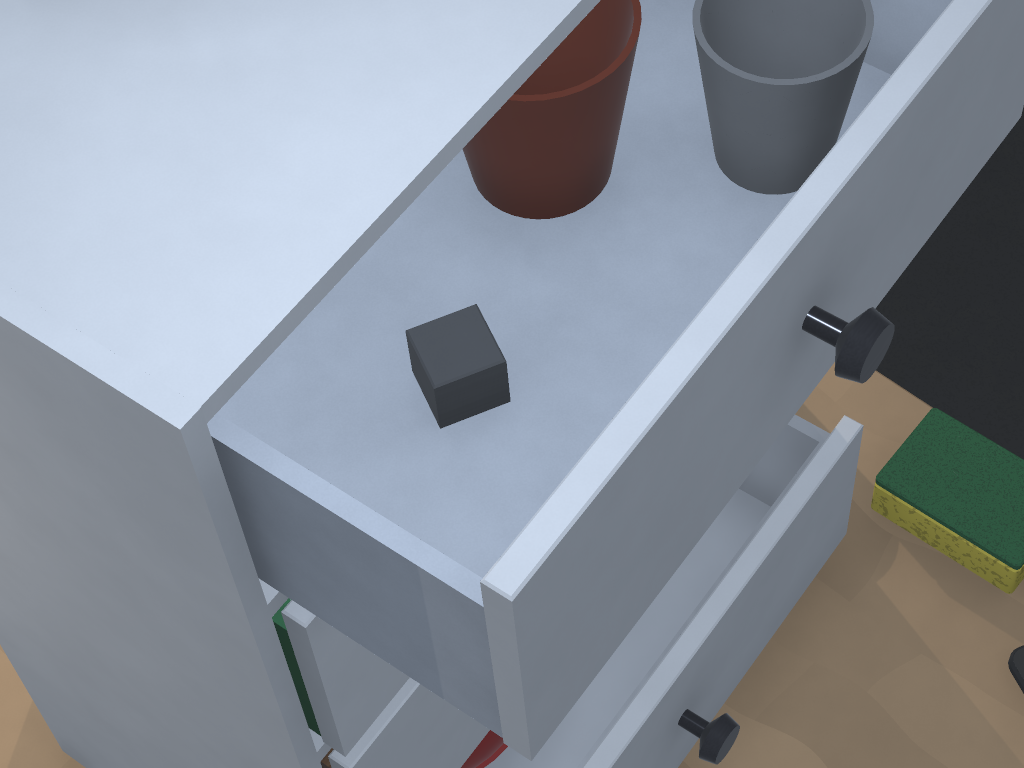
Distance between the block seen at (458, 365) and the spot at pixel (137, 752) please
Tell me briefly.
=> Around 37.9 centimeters.
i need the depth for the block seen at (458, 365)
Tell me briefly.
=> 77.0 centimeters or so.
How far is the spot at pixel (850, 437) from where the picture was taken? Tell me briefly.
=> Around 110.9 centimeters.
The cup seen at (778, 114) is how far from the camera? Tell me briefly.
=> Somewhere near 79.1 centimeters.
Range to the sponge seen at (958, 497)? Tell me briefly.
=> About 119.4 centimeters.
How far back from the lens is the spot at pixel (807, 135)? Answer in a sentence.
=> Its depth is about 80.7 centimeters.
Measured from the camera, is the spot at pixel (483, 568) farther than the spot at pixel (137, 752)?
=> no
